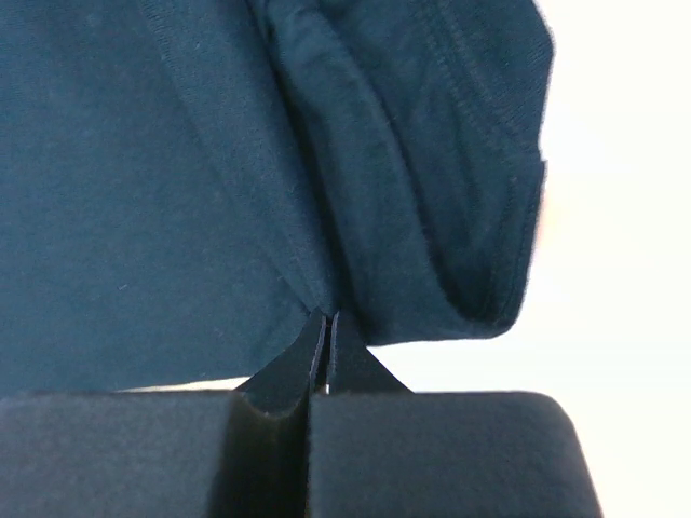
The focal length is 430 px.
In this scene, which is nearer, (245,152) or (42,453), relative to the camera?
(42,453)

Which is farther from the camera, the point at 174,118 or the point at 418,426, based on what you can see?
the point at 174,118

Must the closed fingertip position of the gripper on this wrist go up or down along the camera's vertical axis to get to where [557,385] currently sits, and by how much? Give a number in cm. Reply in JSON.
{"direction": "down", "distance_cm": 2.3}

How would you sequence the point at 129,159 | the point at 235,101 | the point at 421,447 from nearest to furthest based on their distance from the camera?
the point at 421,447 < the point at 235,101 < the point at 129,159

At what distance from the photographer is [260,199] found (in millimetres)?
152

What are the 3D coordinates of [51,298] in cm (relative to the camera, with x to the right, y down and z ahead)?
(-13.9, 1.7, 19.8)

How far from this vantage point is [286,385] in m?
0.082

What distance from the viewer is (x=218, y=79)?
0.139 m

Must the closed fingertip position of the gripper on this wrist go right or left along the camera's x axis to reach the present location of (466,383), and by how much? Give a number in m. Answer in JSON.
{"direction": "right", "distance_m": 0.049}

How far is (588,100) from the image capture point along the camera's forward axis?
113 mm

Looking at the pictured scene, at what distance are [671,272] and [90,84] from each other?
8.04 inches

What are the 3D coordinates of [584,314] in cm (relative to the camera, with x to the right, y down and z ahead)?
(7.5, 1.7, 13.5)

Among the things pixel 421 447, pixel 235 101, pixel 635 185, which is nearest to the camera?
pixel 421 447

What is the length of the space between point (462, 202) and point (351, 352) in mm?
69

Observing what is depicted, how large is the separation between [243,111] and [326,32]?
0.036 metres

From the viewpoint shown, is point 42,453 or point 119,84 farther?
point 119,84

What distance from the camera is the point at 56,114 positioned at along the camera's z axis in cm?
16.4

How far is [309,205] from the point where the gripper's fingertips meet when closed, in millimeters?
40

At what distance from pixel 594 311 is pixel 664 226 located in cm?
3.2

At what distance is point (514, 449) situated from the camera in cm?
3.1

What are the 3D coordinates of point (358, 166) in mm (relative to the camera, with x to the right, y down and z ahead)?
(4, -33, 147)

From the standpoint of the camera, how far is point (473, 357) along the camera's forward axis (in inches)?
5.99

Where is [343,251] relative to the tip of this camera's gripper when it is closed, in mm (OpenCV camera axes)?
(4, -23, 9)

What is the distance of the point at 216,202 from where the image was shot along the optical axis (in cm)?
16.1

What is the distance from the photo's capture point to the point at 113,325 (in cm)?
19.2

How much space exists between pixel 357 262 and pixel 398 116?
0.053 metres

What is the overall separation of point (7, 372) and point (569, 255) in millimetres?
265
